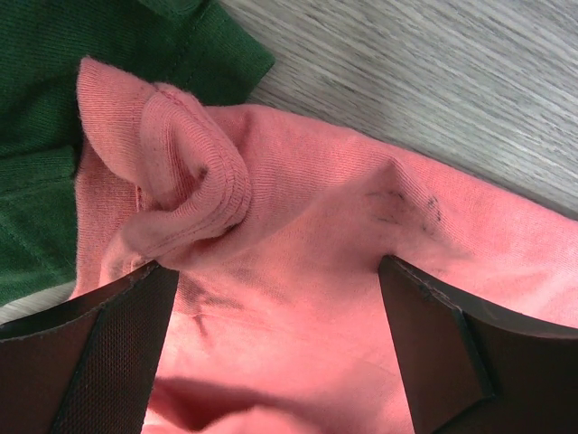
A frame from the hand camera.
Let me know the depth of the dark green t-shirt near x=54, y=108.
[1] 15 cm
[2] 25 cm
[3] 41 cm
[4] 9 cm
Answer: 4
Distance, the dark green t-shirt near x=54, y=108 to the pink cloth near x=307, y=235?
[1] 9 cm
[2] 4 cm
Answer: 1
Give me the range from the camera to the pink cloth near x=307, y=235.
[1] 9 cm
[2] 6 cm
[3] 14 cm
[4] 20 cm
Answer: 3
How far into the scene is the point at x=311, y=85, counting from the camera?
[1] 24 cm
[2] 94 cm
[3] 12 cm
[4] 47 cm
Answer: 3
